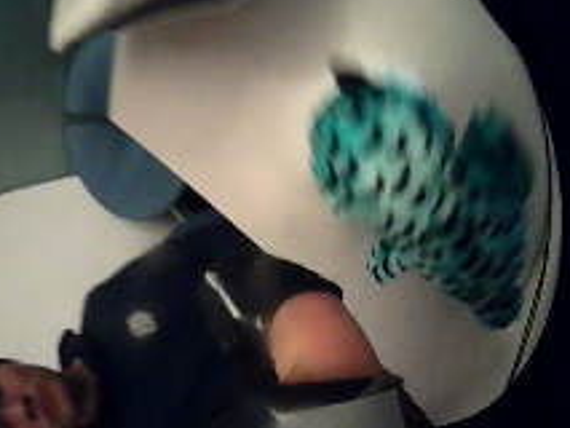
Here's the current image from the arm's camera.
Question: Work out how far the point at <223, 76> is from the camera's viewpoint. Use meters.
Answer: Around 0.17 m.

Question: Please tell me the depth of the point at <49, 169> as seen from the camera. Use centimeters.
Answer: Around 75 cm.

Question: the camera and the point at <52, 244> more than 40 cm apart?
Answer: Yes.

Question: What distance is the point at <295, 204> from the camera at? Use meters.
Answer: Around 0.18 m.

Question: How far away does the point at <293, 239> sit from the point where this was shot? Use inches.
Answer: Around 8 in.

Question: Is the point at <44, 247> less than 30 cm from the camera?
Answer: No.

